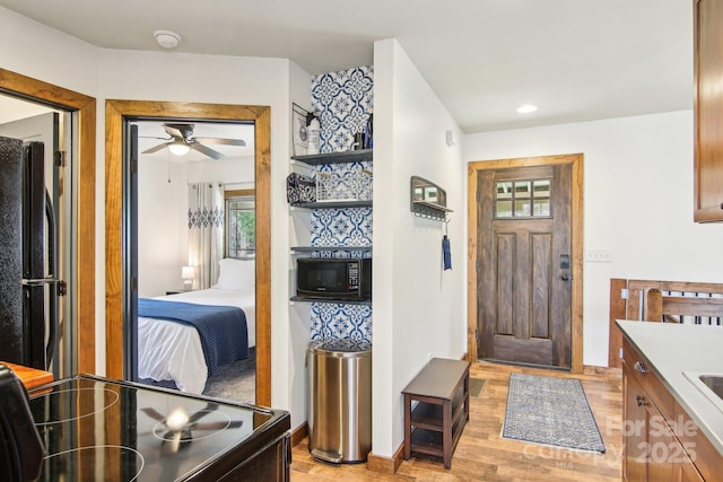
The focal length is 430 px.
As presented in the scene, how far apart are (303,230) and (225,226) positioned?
140 inches

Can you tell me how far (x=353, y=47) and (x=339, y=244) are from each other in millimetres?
1235

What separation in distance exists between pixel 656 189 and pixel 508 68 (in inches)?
81.8

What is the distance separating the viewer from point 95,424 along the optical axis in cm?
97

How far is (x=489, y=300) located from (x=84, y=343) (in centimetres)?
357

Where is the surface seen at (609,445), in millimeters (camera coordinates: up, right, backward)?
(-1270, 1540, -2686)

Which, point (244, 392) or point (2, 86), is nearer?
point (2, 86)

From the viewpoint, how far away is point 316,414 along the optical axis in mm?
2562

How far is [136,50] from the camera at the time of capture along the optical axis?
258 cm

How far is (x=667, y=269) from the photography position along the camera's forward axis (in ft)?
12.6

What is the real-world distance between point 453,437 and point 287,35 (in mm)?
2548

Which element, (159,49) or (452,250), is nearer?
(159,49)

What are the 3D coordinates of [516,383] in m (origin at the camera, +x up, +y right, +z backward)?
(-1.26, 1.38, -3.84)

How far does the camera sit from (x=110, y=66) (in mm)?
2564

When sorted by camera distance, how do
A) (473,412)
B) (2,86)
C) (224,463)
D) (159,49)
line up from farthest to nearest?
(473,412) > (159,49) > (2,86) > (224,463)

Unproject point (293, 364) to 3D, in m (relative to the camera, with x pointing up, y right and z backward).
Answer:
(-0.78, -0.43, -2.74)

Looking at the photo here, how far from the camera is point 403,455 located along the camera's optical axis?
255 cm

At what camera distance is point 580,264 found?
4137 millimetres

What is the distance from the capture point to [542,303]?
429 centimetres

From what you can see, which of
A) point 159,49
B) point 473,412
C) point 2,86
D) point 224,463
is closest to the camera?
point 224,463

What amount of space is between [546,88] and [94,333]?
11.3ft

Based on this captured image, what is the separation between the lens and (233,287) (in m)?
5.55

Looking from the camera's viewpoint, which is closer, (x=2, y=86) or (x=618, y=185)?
(x=2, y=86)
